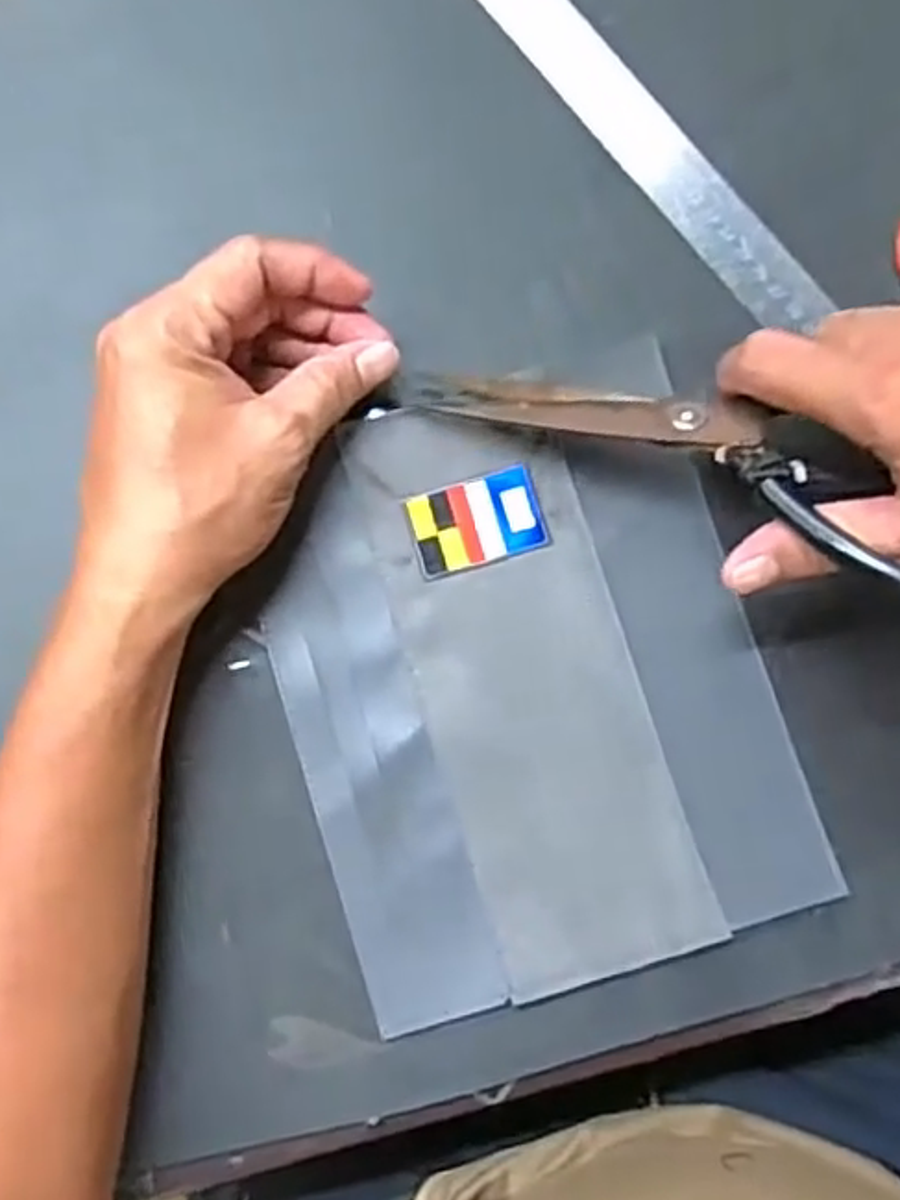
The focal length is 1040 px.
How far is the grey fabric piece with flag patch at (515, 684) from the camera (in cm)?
38.4
